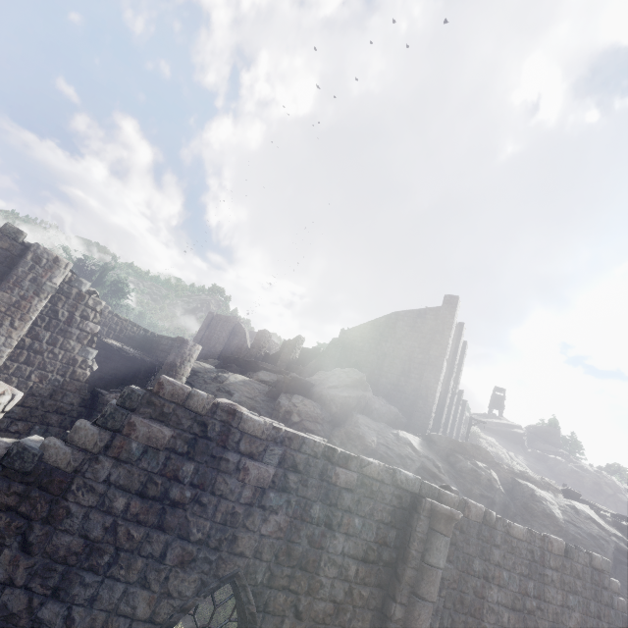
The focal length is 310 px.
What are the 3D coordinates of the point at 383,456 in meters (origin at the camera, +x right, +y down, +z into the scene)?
(3.92, 8.09, 17.80)

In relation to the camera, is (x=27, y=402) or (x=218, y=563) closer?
(x=218, y=563)

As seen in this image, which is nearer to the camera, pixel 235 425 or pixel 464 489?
pixel 235 425

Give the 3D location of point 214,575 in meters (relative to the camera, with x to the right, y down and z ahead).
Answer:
(-1.84, 4.83, 5.80)

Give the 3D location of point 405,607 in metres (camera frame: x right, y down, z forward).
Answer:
(2.00, 6.39, 6.83)

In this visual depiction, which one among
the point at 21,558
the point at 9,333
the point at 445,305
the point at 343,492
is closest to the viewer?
the point at 21,558

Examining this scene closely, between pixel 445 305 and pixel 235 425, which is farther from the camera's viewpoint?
pixel 445 305

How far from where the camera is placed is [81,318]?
42.9 ft

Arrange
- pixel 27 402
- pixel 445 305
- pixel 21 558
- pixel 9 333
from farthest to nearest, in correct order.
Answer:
pixel 445 305 > pixel 27 402 > pixel 9 333 > pixel 21 558

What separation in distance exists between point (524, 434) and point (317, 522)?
87.0m

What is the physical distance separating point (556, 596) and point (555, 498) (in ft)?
42.4

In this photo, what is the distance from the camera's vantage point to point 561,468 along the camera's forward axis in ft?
197

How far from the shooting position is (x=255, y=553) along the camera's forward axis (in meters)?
6.12

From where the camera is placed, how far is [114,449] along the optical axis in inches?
220

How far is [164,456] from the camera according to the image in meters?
5.86

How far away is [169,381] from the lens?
6090mm

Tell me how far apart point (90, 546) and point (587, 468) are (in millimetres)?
79526

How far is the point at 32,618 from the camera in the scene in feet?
15.7

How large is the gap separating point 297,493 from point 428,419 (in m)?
20.4

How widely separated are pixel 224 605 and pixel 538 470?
7153cm

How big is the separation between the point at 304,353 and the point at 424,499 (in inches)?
1251

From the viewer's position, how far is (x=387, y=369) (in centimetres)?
2816

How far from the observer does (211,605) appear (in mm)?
10391
